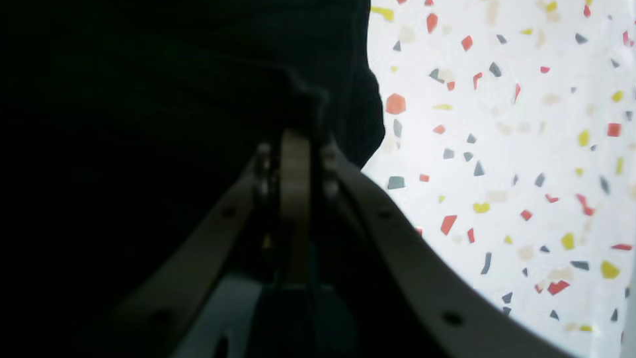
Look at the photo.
### What's farther from the viewpoint: point (178, 302) or point (488, 214)?
point (488, 214)

### Is point (389, 65) further away from the camera than point (578, 211)?
Nope

### Looking at this photo, what's the depth of point (500, 292) (m)?
0.242

### I want to know how far point (502, 294) is from the camera. (in m)
0.242

